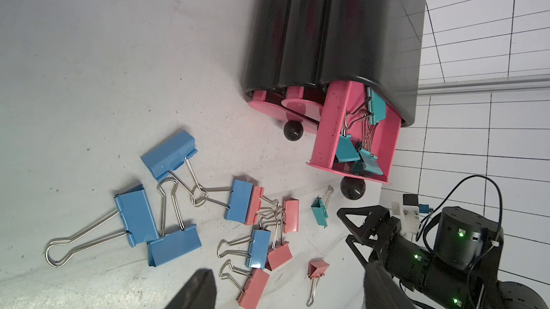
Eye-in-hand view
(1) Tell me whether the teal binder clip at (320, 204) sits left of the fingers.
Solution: No.
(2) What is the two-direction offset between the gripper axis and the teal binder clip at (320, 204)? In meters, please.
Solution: The sideways and vertical offset from the gripper's axis to the teal binder clip at (320, 204) is 0.081 m right and 0.254 m down.
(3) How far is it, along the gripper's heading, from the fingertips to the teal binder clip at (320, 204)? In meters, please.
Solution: The approach-axis offset between the TCP and the teal binder clip at (320, 204) is 0.325 m.
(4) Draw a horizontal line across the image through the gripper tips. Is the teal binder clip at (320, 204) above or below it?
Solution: The teal binder clip at (320, 204) appears above the gripper tips in the image.
